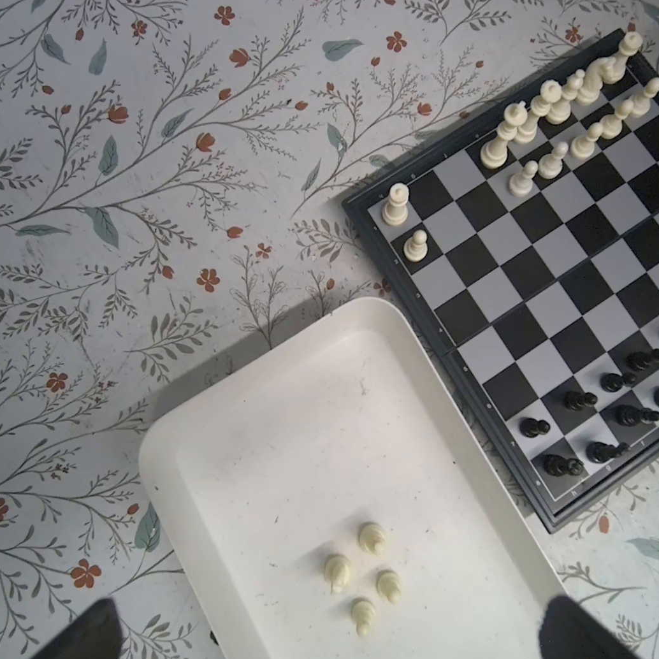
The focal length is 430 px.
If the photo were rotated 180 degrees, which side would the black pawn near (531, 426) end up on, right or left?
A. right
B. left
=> B. left
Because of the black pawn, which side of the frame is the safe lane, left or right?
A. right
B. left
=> B. left
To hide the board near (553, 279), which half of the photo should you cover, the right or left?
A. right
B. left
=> A. right
